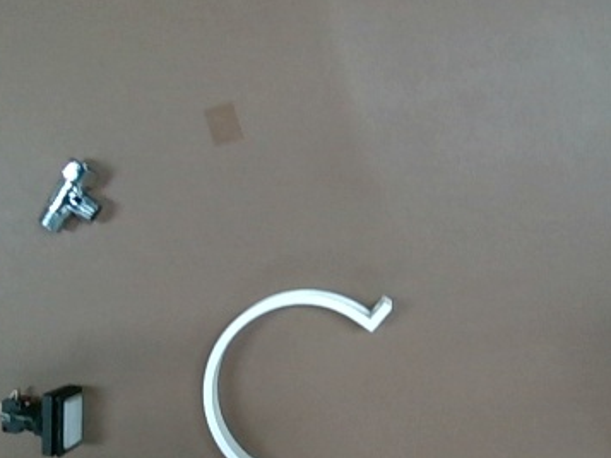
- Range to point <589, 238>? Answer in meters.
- 0.525 meters, roughly.
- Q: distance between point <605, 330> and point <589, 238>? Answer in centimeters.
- About 7.7 centimeters, straight-line.
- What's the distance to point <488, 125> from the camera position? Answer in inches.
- Depth: 20.7 inches.
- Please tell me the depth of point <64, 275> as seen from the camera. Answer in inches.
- It's about 21.3 inches away.
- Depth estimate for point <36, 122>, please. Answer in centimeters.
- Close to 53.8 centimeters.
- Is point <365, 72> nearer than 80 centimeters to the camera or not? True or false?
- true
